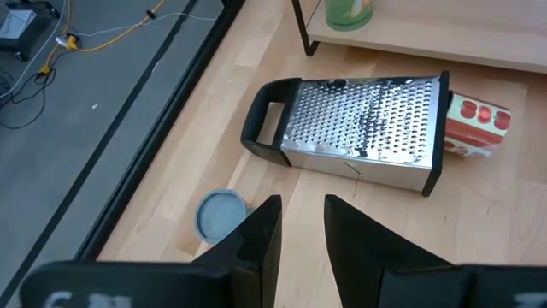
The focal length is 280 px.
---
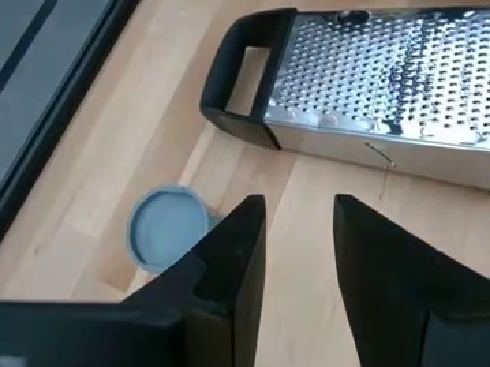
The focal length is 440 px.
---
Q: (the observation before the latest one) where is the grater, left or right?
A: Right
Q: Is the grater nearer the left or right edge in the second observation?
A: Right
